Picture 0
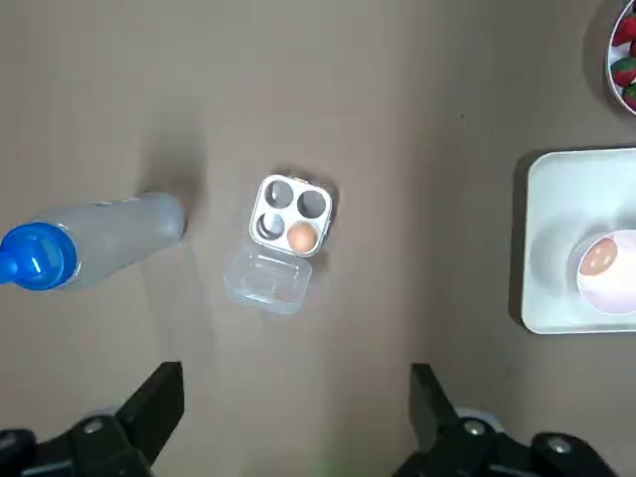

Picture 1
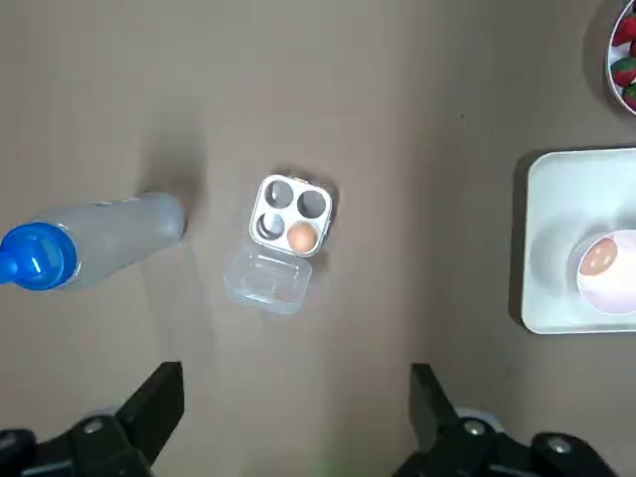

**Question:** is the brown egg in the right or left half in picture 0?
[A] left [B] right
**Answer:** B

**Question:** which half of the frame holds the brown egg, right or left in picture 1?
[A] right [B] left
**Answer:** A

